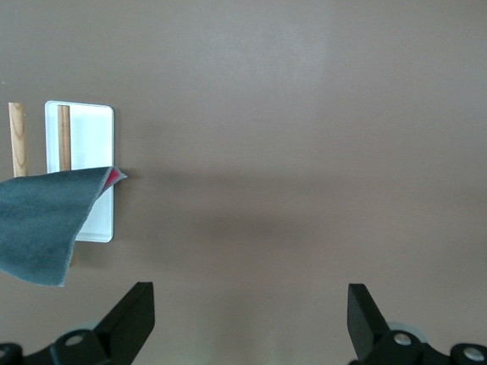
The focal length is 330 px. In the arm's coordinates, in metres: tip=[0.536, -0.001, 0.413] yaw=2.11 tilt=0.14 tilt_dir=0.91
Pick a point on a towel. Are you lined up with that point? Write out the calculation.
Towel: at (46, 208)
Going straight down, the gripper lands at: (255, 149)
Gap right in the picture ≈ -0.280 m
Gap up in the picture ≈ -0.049 m
Picture right, in the arm's axes = (cos(yaw), sin(yaw)) = (cos(2.11), sin(2.11)) = (-0.513, 0.858)
Picture up, in the arm's axes = (-sin(yaw), cos(yaw)) = (-0.858, -0.513)
Move = gap right × picture right + gap up × picture up = -0.280 × (-0.513, 0.858) + (-0.049) × (-0.858, -0.513) = (0.186, -0.215) m
Goal = tip + move = (0.536, -0.001) + (0.186, -0.215) = (0.722, -0.216) m
Length of the move = √(0.186² + (-0.215)²) = 0.284 m
Lined up (within 0.02 m)? 0.284 ≥ 0.02, so no
